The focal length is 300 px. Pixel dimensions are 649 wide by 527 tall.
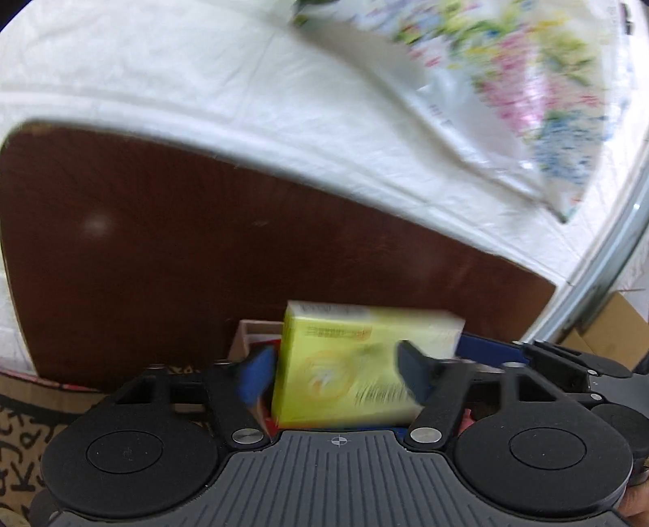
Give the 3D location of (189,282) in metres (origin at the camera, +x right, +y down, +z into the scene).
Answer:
(-0.113, 0.006, 0.215)

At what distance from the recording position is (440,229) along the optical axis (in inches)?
11.64

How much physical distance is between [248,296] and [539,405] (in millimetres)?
223

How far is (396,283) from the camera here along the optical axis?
0.308m

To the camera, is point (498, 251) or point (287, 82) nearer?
point (287, 82)

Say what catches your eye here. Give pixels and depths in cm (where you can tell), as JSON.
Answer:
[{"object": "patterned rug", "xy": [20, 446]}, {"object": "dark brown board", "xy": [202, 251], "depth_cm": 20.4}, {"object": "open cardboard box", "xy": [247, 332], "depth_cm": 24.8}, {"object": "yellow-green medicine box", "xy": [357, 357], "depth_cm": 14.7}]

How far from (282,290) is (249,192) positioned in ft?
0.305

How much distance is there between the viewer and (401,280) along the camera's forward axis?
0.308 m

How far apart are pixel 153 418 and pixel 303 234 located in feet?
0.599

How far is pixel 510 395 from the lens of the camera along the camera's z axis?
0.072m

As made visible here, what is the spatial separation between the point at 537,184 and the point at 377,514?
15.24 inches

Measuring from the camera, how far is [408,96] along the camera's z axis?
195 millimetres

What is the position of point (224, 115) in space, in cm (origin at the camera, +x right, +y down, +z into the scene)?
(-7.3, -10.5, 16.9)

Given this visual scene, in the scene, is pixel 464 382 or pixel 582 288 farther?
pixel 582 288

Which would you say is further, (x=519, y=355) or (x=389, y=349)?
(x=519, y=355)

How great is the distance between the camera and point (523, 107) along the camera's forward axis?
0.199 metres

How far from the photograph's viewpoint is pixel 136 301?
0.666ft

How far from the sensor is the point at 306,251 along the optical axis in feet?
0.788
